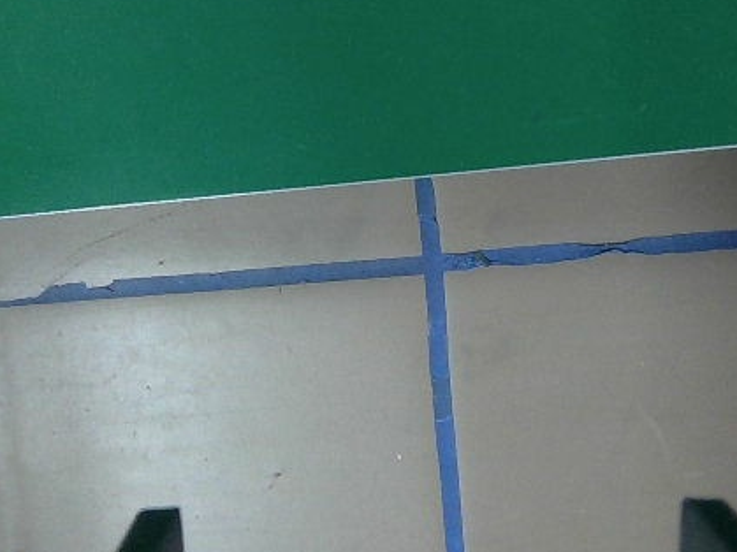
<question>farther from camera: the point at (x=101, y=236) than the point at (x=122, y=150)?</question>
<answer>yep</answer>
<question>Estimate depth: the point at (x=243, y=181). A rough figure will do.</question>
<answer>~36 centimeters</answer>
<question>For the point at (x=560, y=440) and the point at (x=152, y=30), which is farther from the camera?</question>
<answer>the point at (x=560, y=440)</answer>
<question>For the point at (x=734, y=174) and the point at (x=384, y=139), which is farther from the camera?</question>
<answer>the point at (x=734, y=174)</answer>
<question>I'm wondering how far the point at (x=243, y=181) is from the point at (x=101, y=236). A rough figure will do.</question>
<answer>~12 centimeters</answer>
